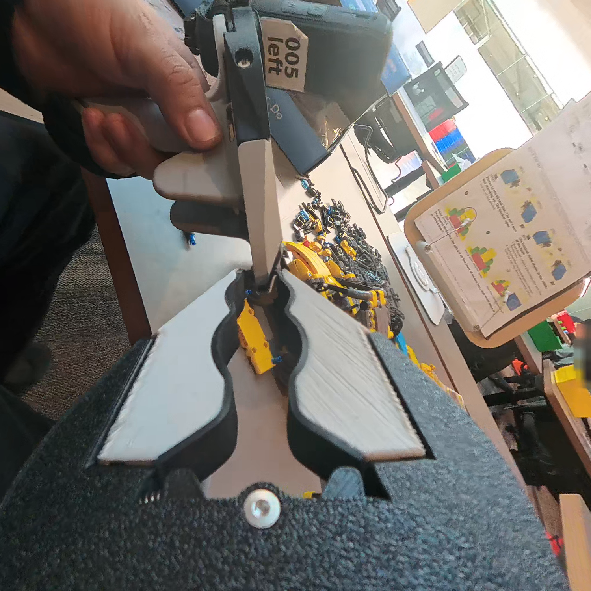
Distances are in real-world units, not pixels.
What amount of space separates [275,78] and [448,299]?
1.813ft

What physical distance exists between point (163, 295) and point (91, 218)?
30.7 centimetres

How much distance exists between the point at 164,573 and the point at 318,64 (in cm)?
25.0

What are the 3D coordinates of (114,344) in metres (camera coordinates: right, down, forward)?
(-0.504, 0.137, 0.827)

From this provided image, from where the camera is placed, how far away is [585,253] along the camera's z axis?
26.06 inches

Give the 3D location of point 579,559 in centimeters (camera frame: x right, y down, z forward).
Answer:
(43.4, 41.0, 52.7)

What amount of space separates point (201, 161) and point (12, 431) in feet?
0.78

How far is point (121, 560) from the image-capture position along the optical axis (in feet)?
0.14

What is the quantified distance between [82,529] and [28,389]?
817 millimetres

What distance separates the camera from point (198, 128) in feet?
0.48

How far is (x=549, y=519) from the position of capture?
215.4 cm

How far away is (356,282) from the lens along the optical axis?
336 millimetres

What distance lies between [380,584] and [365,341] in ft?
0.19

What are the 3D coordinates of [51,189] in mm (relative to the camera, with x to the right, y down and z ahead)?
(-283, -122, 342)

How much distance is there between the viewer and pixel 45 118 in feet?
0.54

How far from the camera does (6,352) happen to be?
471 millimetres

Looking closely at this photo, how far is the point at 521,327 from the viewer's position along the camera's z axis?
0.68m

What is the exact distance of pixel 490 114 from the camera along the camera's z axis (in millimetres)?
5255
